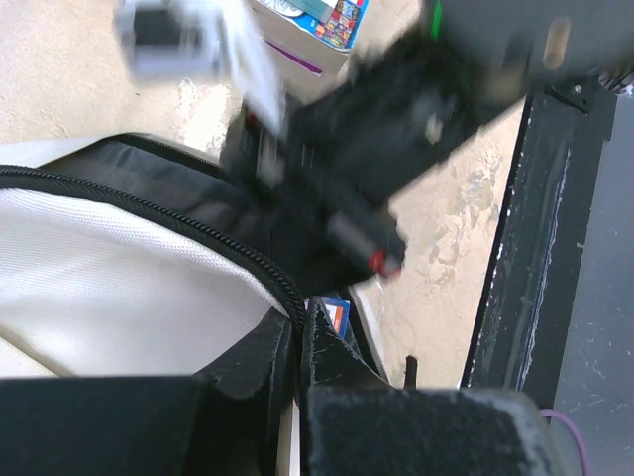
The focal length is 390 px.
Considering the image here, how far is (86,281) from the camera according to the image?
0.19 metres

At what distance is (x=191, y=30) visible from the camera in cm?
13.6

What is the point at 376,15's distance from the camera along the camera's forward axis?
38.5 centimetres

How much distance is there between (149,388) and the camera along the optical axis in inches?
1.35

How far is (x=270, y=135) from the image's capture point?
155mm

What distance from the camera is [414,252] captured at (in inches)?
14.59

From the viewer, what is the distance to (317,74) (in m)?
0.33

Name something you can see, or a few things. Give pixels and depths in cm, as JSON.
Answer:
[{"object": "black base rail", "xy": [535, 249], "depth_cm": 41.7}]

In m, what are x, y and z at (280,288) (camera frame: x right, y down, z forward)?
(-0.014, 0.015, 0.128)

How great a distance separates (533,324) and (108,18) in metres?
0.48

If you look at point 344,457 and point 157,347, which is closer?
point 344,457

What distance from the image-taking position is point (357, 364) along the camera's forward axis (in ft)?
0.28

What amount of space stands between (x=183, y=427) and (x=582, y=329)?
1.643 ft

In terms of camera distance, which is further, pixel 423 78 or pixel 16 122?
pixel 16 122

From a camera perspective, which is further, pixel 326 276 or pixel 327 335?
pixel 326 276

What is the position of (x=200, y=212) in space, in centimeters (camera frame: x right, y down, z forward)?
(-8.9, -2.1, 27.9)

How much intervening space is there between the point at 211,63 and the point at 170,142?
0.574 ft

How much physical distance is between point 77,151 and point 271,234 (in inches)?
6.63
